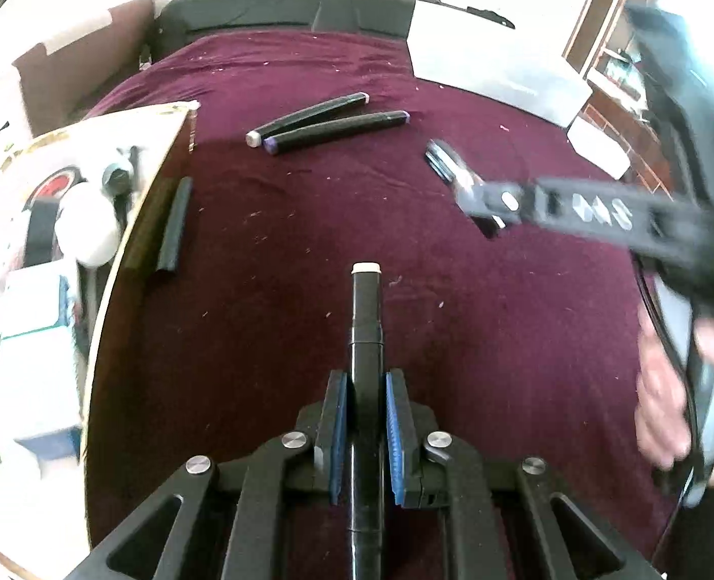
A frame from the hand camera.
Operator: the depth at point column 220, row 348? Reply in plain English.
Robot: 13.6 centimeters from the camera.
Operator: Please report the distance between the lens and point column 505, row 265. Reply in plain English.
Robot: I'd say 19.3 centimeters.
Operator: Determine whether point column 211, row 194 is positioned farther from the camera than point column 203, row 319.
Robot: Yes.
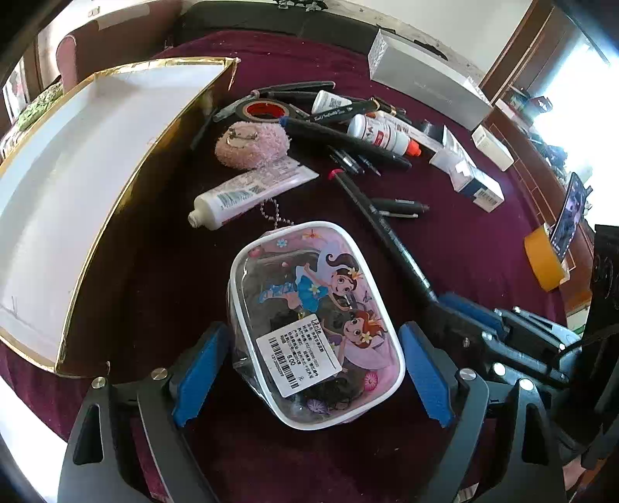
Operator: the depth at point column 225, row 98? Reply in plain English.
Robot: 21.4 centimeters from the camera.
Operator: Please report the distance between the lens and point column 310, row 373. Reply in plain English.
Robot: I'd say 8.3 centimeters.
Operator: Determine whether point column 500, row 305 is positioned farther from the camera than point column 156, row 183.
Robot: Yes.
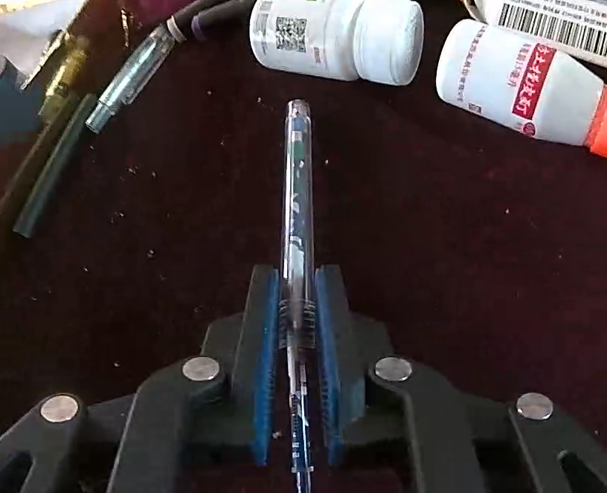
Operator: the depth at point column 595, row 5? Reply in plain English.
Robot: 10.4 centimeters from the camera.
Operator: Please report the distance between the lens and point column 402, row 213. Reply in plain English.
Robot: I'd say 13.1 centimeters.
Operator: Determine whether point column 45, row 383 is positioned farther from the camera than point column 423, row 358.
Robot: Yes.
